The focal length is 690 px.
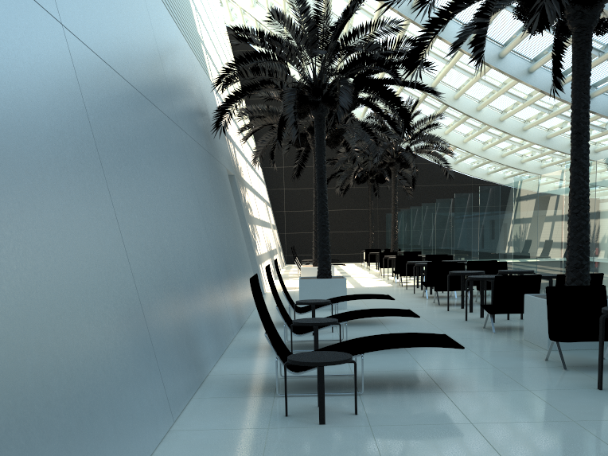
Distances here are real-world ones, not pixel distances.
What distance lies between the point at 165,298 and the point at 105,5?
322 cm

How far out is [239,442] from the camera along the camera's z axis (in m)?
5.06

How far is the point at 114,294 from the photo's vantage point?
5024mm

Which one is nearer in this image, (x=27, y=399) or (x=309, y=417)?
(x=27, y=399)

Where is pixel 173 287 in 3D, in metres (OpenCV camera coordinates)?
(-1.34, 0.61, 7.11)

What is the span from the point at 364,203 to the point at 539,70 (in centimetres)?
1930

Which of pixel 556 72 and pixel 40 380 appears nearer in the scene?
pixel 40 380

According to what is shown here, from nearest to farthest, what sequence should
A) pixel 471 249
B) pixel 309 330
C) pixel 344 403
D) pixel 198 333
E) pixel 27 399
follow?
pixel 27 399 → pixel 344 403 → pixel 198 333 → pixel 309 330 → pixel 471 249

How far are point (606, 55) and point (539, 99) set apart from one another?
16.7ft

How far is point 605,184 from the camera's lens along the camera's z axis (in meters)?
11.3

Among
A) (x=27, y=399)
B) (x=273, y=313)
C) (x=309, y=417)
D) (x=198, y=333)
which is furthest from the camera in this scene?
(x=273, y=313)

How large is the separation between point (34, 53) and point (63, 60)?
65cm

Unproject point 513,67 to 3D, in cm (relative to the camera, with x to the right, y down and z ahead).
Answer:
(607, -458, 2099)

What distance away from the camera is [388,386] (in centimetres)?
688

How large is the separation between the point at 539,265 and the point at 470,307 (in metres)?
2.04

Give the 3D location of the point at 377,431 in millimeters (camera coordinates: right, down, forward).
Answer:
(576, 1583, 5253)

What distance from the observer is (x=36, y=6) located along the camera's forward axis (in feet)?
16.9

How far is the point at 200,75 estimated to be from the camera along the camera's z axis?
54.1 ft

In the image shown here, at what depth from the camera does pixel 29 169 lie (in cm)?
407

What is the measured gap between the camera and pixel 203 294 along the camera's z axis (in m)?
8.84

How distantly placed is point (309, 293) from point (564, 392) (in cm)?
840

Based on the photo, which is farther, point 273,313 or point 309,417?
point 273,313

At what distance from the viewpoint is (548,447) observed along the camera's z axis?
4.75 meters
